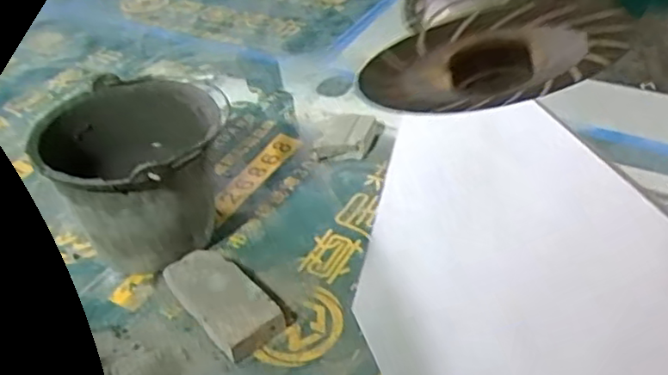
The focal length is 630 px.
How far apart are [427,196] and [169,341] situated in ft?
1.646

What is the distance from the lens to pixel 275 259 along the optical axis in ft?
3.820

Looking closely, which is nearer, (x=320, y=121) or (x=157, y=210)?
(x=157, y=210)

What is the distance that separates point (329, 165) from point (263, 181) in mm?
142

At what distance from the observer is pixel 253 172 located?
1321 mm

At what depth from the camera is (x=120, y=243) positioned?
3.436 feet

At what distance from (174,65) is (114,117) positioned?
0.546 meters

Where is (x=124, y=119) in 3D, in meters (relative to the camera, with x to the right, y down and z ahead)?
(-0.388, -0.125, 1.176)

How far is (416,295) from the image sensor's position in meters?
0.782

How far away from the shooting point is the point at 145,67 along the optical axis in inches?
65.32

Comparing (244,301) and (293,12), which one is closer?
(244,301)

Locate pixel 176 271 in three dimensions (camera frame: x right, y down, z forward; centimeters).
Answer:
(-26.5, 14.1, 106.4)

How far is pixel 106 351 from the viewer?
101.0 cm

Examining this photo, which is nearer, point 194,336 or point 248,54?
point 194,336

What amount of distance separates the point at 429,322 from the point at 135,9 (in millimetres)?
1496

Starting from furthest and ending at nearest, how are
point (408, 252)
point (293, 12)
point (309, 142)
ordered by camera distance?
point (293, 12) → point (309, 142) → point (408, 252)

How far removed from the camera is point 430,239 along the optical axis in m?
0.761

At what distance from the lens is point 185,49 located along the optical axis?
68.95 inches

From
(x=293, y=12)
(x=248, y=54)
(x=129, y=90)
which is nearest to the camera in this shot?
(x=129, y=90)

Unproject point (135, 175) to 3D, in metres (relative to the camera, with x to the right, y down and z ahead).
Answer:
(-0.291, -0.018, 0.932)

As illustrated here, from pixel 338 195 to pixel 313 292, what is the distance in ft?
0.878

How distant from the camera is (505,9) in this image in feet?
0.701

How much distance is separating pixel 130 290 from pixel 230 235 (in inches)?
8.05
